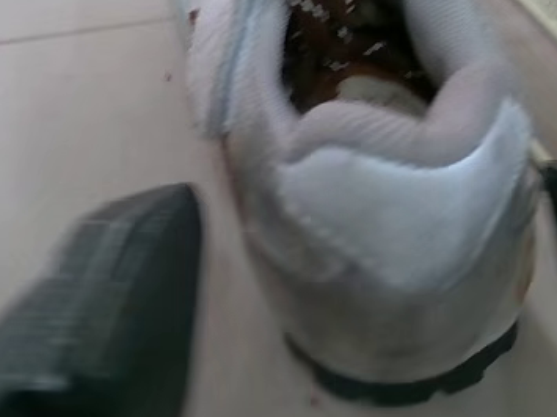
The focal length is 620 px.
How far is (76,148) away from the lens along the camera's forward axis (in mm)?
158

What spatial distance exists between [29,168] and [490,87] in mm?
114

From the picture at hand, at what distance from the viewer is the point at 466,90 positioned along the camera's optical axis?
8.5 centimetres

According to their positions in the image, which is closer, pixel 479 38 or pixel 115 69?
pixel 479 38

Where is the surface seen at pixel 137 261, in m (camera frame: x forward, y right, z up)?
(0.071, -0.016, -0.006)

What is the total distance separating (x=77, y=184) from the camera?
0.151 metres

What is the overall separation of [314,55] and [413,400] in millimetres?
65

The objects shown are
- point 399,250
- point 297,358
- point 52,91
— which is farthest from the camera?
point 52,91

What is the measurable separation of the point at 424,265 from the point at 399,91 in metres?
0.037

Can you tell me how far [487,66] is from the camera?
0.091m

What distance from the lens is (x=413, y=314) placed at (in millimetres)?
88

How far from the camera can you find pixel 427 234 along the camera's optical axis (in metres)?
0.079

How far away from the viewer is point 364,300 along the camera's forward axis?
0.283 feet

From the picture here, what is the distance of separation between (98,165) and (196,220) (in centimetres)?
6.8

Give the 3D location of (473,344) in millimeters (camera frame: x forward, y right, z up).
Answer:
(102, 32, -22)

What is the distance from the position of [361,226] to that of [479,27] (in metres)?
0.044

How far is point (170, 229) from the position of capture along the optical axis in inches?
3.24

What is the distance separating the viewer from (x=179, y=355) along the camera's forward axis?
83 mm

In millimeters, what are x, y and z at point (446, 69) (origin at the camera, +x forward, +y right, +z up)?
(98, 27, 23)

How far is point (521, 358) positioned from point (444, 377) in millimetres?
18

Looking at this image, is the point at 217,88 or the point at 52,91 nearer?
the point at 217,88

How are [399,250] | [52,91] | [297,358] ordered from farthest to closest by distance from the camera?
1. [52,91]
2. [297,358]
3. [399,250]
